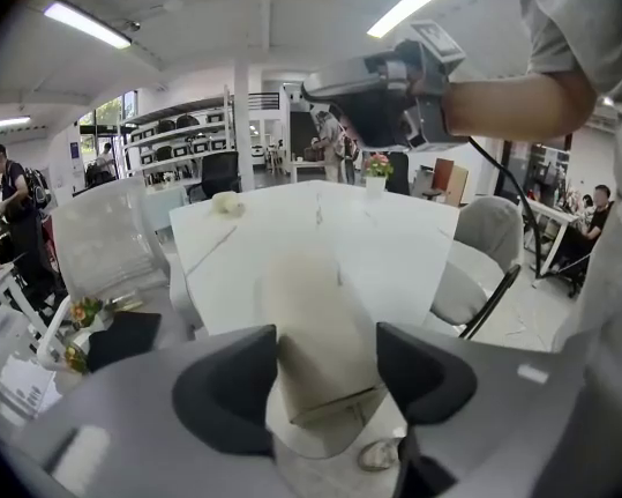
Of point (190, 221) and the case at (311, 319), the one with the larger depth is point (190, 221).
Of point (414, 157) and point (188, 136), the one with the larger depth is point (414, 157).
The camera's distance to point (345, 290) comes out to 187 mm.
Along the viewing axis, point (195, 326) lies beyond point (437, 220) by 163 mm.
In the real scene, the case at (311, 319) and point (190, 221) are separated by 409 mm, point to point.
